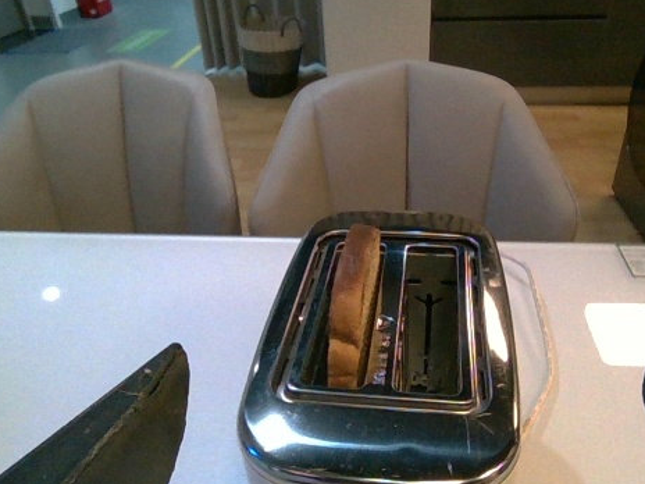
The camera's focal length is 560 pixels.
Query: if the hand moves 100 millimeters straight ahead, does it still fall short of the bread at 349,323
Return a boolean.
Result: true
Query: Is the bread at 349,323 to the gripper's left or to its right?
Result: left
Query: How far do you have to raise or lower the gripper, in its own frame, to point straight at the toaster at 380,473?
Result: down by 151 millimeters
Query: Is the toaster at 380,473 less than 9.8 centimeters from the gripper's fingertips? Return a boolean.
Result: false
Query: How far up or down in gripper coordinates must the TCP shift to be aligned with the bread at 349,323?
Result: down by 122 millimeters
